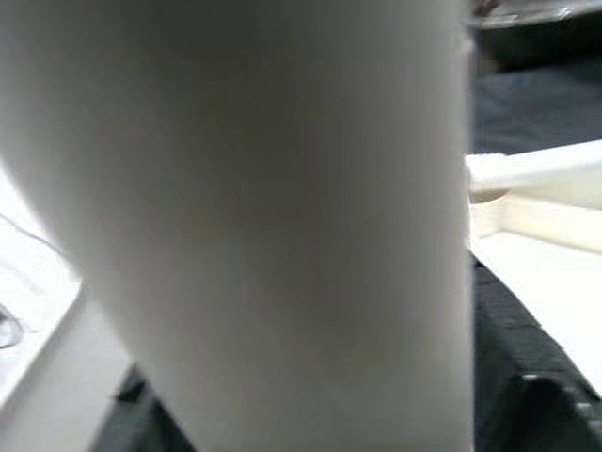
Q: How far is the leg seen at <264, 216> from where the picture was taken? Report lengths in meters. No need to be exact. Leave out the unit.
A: 0.05
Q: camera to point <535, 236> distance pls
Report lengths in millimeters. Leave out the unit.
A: 282
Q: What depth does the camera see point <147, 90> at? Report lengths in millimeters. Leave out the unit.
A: 41
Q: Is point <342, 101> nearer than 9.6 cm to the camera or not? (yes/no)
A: yes
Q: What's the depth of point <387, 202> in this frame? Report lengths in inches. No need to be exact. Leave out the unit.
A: 2
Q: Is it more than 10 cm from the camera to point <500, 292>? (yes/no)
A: no
